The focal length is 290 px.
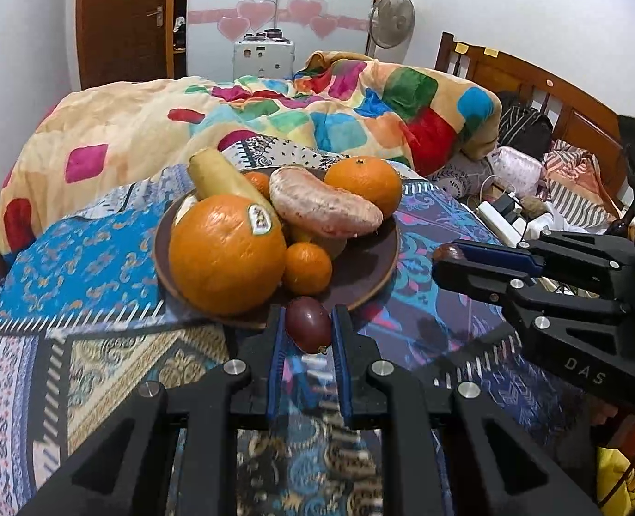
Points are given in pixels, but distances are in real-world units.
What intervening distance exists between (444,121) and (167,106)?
64.2 cm

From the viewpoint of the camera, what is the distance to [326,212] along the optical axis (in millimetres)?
170

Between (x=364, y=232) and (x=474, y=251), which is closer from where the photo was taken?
(x=474, y=251)

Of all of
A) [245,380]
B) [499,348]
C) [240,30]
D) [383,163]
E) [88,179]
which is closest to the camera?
[245,380]

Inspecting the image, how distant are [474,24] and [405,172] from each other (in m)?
1.513

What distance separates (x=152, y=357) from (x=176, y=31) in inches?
82.54

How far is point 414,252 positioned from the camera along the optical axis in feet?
0.786

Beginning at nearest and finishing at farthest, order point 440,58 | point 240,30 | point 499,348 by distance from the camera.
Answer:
point 499,348 → point 440,58 → point 240,30

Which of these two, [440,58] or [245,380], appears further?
[440,58]

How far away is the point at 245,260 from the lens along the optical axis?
5.25 inches

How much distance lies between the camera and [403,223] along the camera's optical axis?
0.267 meters

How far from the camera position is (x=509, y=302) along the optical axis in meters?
0.104

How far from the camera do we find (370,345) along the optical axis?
0.093 meters

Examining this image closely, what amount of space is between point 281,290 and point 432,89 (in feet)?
2.122

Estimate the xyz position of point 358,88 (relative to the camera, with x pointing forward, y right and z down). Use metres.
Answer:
(0.727, 0.126, -0.497)

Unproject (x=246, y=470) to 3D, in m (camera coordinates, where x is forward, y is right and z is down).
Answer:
(0.109, -0.034, 0.107)

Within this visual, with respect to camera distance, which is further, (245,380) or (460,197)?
(460,197)

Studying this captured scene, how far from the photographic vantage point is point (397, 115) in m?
0.616

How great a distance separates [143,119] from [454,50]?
1606 millimetres

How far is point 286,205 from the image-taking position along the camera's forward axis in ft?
0.601

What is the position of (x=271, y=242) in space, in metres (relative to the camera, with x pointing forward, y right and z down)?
(0.144, -0.023, -0.008)

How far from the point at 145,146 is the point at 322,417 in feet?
1.610

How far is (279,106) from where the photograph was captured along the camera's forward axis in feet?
1.974
